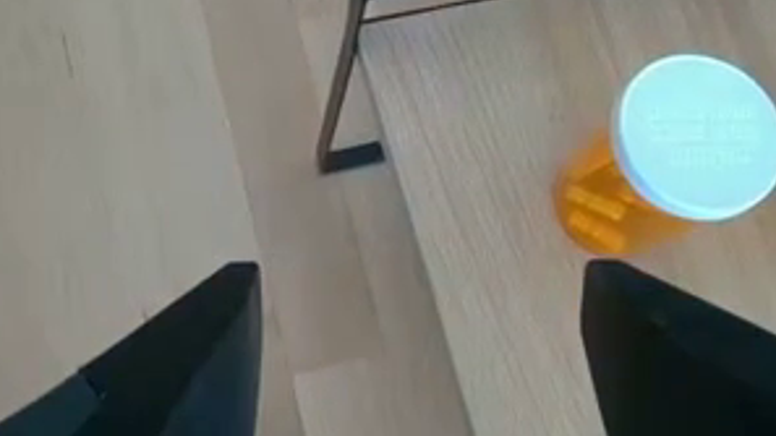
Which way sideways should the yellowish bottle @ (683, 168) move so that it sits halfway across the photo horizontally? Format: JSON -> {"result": "left"}
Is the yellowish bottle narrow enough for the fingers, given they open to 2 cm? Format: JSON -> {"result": false}
